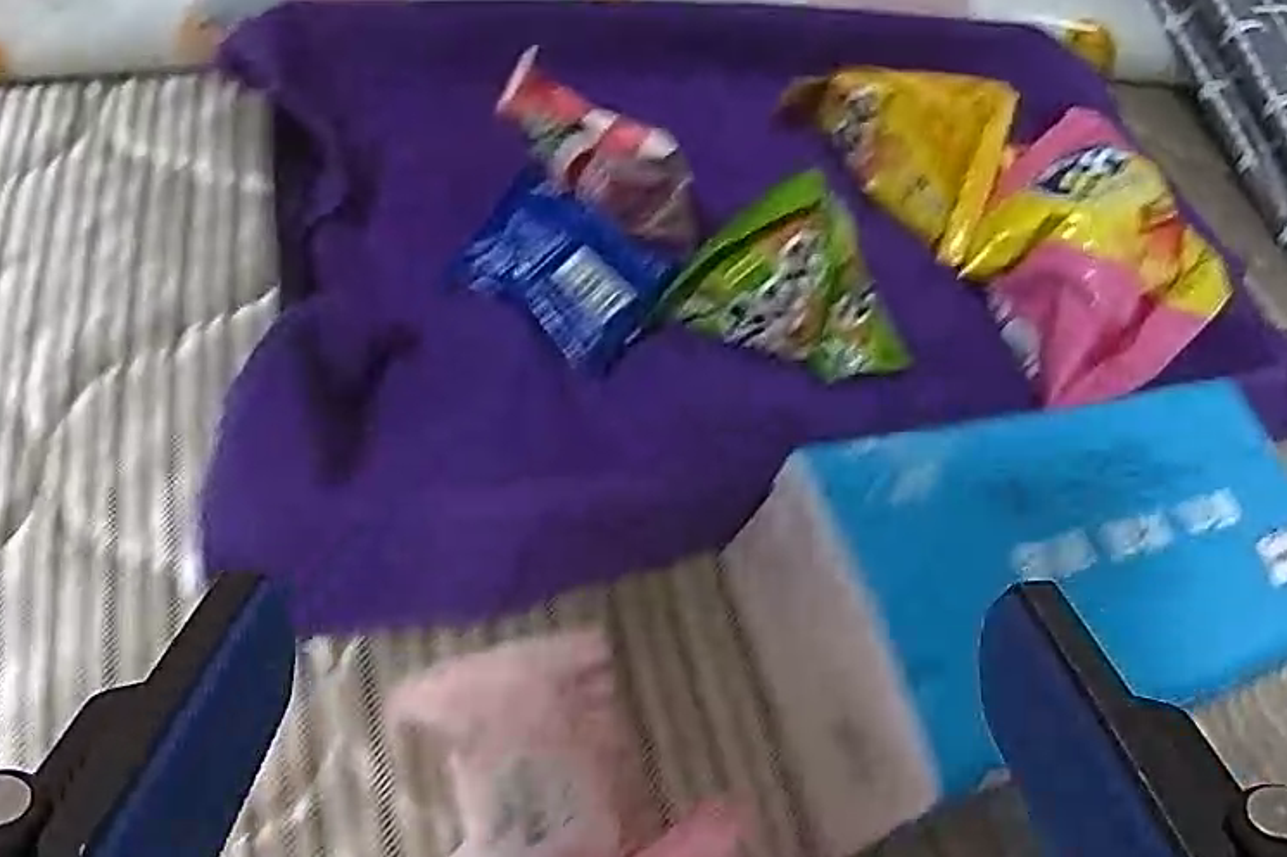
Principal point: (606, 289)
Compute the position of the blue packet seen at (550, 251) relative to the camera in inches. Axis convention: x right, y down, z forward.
-1.0, -0.7, 12.2
